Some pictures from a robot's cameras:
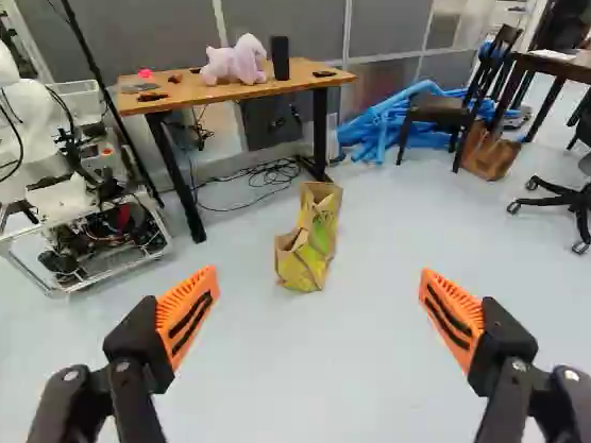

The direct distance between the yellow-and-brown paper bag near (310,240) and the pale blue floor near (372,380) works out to 552 millimetres.
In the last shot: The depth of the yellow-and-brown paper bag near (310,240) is 1076 millimetres.
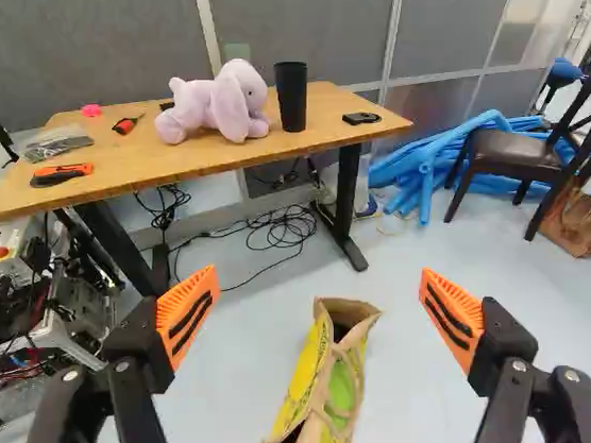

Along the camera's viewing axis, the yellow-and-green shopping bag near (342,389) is 684 millimetres out.
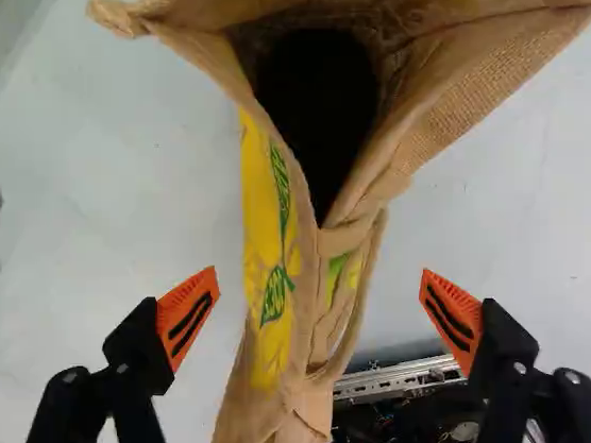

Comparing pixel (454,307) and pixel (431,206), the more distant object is pixel (431,206).
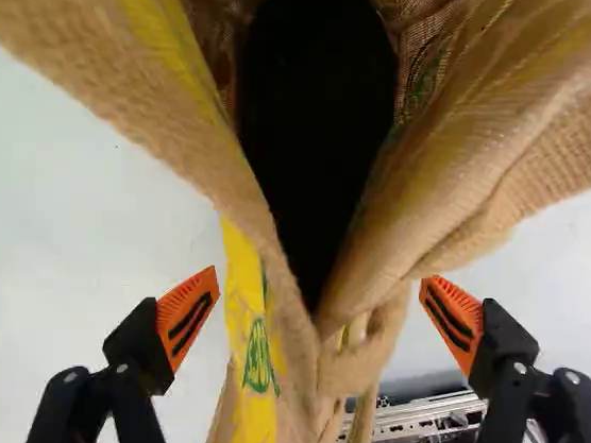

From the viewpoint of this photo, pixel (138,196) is 369 millimetres away.
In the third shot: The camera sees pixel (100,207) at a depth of 484 millimetres.
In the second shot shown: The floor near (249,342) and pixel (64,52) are 1189 millimetres apart.
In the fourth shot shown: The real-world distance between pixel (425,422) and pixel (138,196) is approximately 571 millimetres.
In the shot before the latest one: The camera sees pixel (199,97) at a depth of 404 millimetres.
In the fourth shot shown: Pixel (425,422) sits 408 millimetres from the camera.
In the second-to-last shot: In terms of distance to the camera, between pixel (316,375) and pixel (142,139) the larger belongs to pixel (142,139).
